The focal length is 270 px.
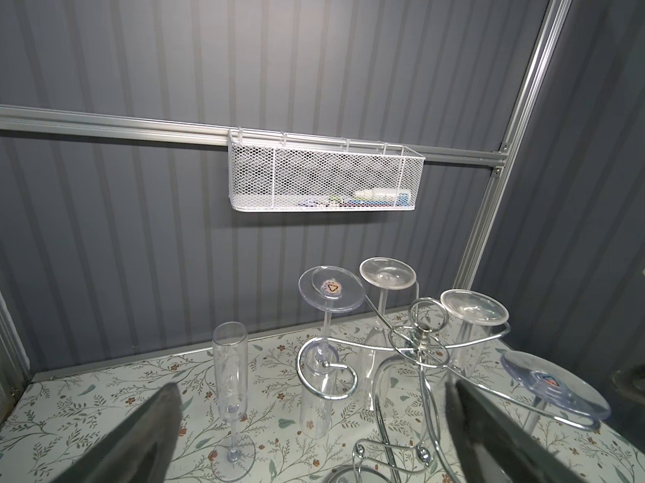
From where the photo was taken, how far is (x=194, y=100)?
0.483 metres

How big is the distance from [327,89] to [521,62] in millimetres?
549

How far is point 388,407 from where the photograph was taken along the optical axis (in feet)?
1.858

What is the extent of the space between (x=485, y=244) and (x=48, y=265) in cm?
111.7

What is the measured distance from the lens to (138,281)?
22.37 inches

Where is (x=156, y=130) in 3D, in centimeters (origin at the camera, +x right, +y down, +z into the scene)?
(-29.2, -18.2, 46.6)

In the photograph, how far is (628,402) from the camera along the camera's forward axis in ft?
1.984

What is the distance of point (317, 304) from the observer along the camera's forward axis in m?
0.265

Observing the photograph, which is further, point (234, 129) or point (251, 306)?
point (251, 306)

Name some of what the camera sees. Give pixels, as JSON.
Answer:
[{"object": "clear flute", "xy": [228, 377]}]

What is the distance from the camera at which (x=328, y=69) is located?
1.792 ft

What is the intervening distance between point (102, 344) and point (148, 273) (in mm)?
193

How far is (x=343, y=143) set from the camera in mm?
601

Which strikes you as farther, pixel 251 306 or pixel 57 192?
pixel 251 306

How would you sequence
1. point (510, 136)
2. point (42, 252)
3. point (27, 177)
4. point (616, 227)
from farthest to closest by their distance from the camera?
point (510, 136) → point (616, 227) → point (42, 252) → point (27, 177)

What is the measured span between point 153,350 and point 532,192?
3.489 feet

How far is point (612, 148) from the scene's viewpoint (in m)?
0.613

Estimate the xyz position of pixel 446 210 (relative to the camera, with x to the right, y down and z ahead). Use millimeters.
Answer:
(370, -87, 825)
